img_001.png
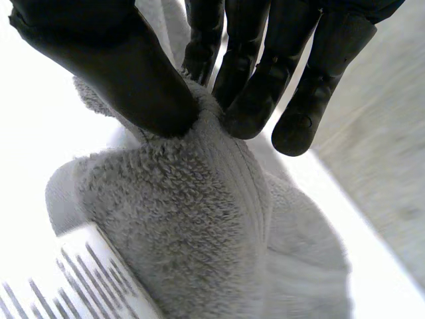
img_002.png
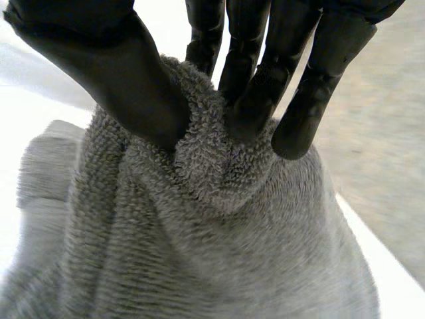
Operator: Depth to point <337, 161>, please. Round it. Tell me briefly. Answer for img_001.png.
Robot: Approximately 0.58 metres.
